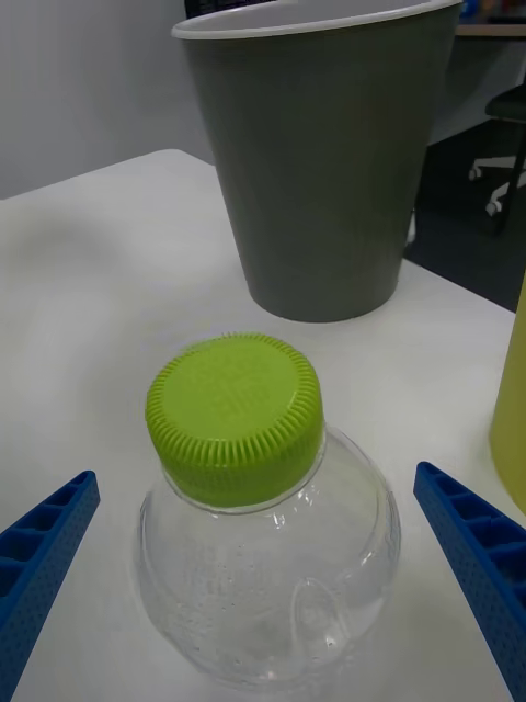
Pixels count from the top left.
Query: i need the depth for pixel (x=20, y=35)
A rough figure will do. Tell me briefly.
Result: About 127 cm.
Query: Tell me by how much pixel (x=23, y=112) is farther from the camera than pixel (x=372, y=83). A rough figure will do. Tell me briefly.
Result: 112 cm behind.
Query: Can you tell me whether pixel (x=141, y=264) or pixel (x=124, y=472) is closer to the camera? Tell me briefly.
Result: Pixel (x=124, y=472) is nearer.
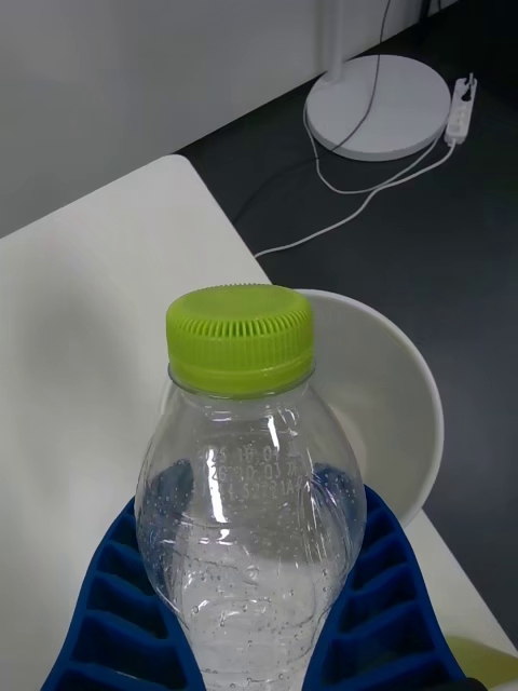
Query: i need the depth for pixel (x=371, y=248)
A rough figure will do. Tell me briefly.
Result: About 148 cm.
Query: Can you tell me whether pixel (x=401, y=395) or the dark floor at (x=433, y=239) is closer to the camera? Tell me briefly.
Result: Pixel (x=401, y=395) is nearer.
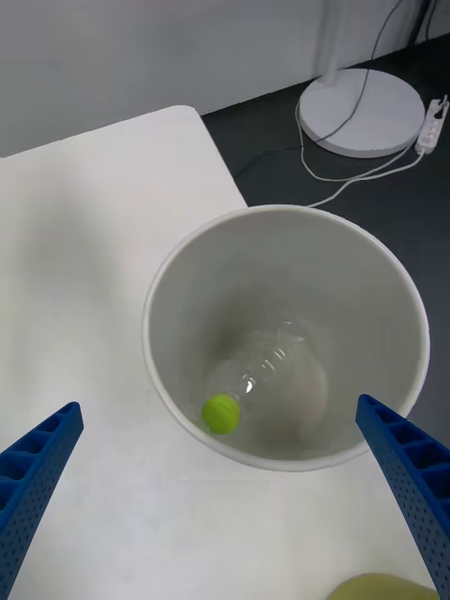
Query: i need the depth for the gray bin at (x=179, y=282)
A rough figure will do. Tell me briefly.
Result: About 32 cm.
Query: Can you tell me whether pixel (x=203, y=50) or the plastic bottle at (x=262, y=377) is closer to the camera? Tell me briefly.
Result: The plastic bottle at (x=262, y=377) is nearer.
